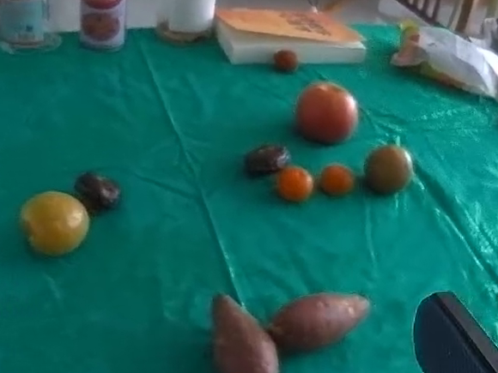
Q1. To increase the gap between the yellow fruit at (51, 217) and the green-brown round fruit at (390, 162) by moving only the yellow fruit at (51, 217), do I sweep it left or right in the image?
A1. left

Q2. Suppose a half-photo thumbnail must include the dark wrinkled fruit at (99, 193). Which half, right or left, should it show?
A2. left

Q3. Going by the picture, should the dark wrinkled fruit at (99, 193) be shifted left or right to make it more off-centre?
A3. left

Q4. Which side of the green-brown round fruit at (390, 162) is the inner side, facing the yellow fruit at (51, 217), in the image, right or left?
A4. left

